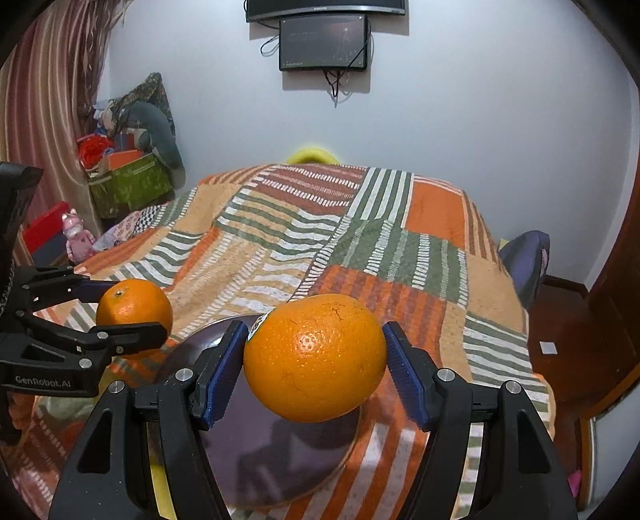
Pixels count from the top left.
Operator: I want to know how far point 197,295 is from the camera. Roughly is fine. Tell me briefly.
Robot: The camera sees point 197,295 at a depth of 30 cm.
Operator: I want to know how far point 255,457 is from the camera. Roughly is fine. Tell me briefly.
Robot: The camera sees point 255,457 at a depth of 15 cm.
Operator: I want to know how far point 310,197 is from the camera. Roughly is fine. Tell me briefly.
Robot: The camera sees point 310,197 at a depth of 45 cm.
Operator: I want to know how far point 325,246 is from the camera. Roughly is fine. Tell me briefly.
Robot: The camera sees point 325,246 at a depth of 36 cm.
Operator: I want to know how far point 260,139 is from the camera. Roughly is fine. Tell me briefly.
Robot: The camera sees point 260,139 at a depth of 117 cm.
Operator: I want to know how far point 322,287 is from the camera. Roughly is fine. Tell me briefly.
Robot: The camera sees point 322,287 at a depth of 30 cm.
